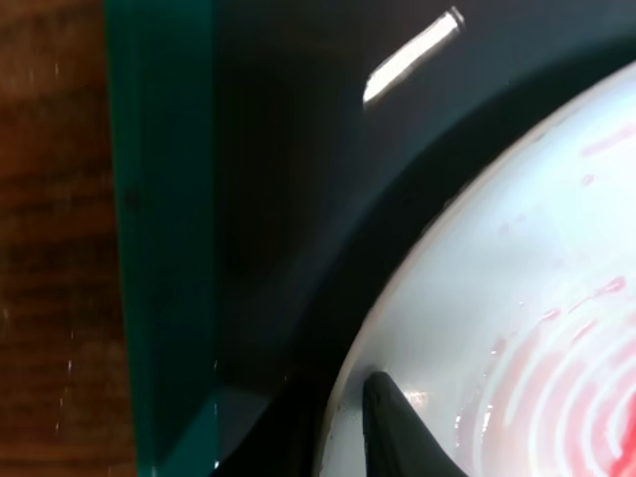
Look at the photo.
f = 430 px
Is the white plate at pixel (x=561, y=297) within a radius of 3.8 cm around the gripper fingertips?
Nope
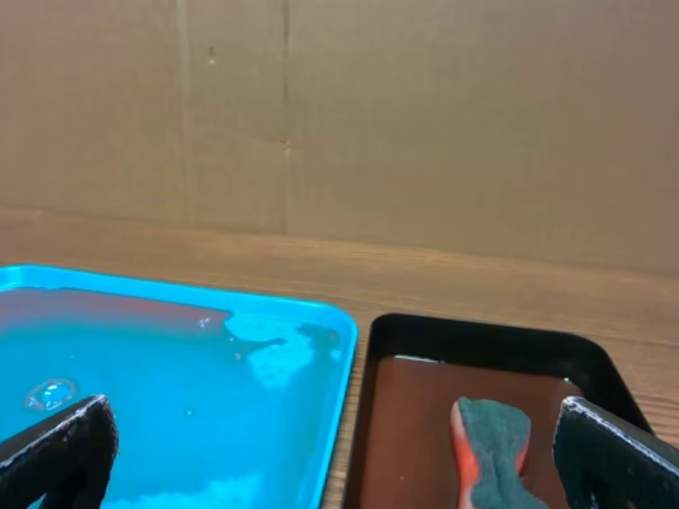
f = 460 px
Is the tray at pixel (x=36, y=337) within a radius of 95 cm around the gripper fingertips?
Yep
